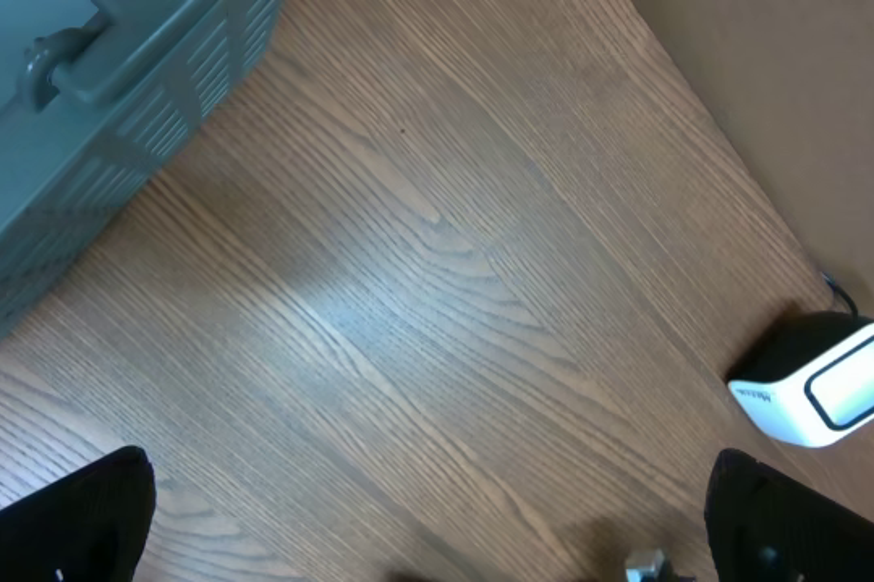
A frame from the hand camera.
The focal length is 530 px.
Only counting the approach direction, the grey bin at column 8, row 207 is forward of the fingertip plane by 83 mm.
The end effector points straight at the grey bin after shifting 126 mm to the left and 25 mm up.
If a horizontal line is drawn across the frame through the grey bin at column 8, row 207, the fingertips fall below it.
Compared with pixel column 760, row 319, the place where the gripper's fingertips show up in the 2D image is lower.
